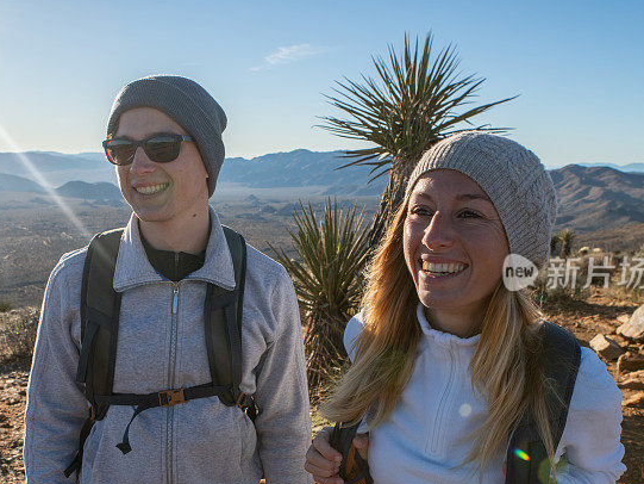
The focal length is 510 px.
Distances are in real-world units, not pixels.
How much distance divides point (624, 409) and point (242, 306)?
3.92 metres

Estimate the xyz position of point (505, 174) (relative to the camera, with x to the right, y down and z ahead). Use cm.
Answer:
(47, -17, 136)

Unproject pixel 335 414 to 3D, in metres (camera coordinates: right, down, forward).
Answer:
(0.04, 0.51, 1.49)

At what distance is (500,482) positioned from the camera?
125 centimetres

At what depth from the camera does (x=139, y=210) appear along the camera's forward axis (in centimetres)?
160

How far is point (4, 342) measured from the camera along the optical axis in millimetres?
7906

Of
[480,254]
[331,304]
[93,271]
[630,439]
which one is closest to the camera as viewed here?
[480,254]

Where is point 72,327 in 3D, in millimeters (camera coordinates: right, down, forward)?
(-806, 274, 1572)

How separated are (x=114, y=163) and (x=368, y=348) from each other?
1.02 meters

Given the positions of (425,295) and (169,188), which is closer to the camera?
(425,295)

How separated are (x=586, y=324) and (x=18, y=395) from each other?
26.1ft

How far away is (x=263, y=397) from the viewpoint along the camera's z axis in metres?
1.71

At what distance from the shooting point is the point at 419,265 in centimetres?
143

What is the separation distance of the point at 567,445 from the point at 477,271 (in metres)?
0.47

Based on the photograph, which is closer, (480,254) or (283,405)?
(480,254)

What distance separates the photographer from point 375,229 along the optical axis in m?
5.56

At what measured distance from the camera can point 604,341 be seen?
6.04 meters

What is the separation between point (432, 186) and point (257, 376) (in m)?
0.86

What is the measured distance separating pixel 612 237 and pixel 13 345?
145 feet

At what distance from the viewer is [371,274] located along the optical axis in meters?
1.71

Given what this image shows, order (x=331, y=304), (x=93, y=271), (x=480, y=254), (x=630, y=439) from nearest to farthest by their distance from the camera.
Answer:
(x=480, y=254) → (x=93, y=271) → (x=630, y=439) → (x=331, y=304)

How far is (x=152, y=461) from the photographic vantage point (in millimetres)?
1466
